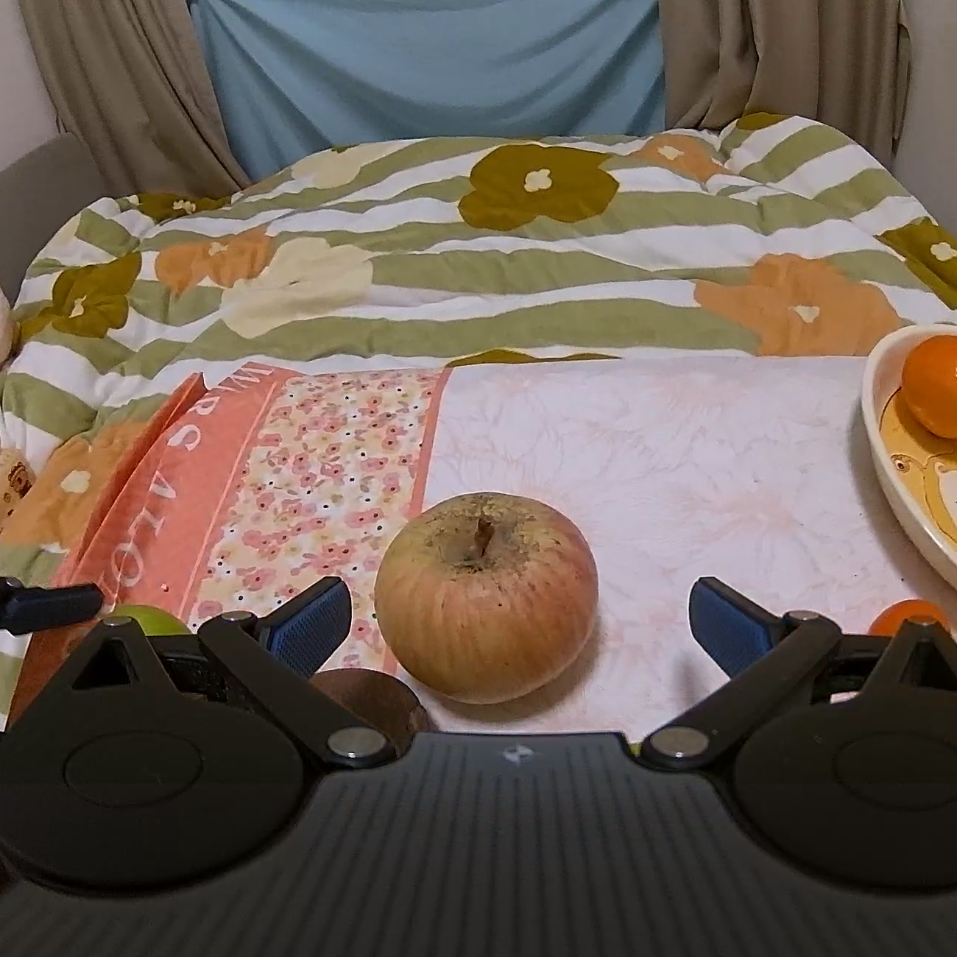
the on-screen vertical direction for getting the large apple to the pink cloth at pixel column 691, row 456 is up
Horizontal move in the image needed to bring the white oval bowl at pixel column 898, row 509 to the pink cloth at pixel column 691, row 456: left.
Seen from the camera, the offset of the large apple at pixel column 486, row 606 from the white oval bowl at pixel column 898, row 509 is 0.173 m to the left, 0.020 m down and 0.042 m back.
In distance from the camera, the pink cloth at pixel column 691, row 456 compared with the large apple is farther.
